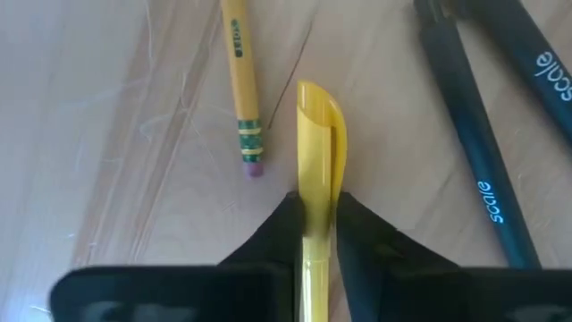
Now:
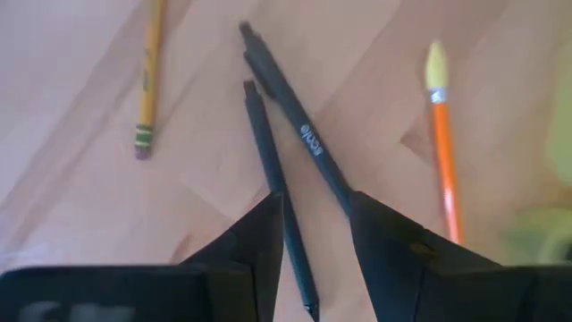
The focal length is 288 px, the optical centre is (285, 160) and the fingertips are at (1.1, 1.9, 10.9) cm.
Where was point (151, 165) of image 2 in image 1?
[272, 179]
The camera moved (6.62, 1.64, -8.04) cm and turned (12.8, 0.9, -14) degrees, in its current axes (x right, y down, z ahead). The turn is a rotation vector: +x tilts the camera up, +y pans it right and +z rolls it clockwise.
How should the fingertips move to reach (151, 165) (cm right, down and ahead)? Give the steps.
In image 1: (272, 179)
Lens distortion: small
Corrected for the turn = (272, 179) rotated by (-12.8, -0.9, 14) degrees = (254, 241)
Disparity in x = 254 − 151 = 103 px
Pixels from centre = 254 − 285 = -31 px
Depth = (focal length × move right − pixels from centre × move ahead) / disparity = (288 × 6.62 − (-31) × (-8.04)) / 103 = (1906.56 − 249.24) / 103 = 1657.32 / 103 = 16.1 cm
Right of the camera = (x − centre x) × depth / focal length = (151 − 285) × 16.1 / 288 = -7.5 cm
Down from the camera = (y − centre y) × depth / focal length = (165 − 160) × 16.1 / 288 = 0.3 cm
From the fingertips = (right, down, depth) − fingertips = (-7.5, 0.3, 16.1) − (1.1, 1.9, 10.9) = (-8.6, -1.6, 5.2) cm
Would the fingertips close on that exact spot? no
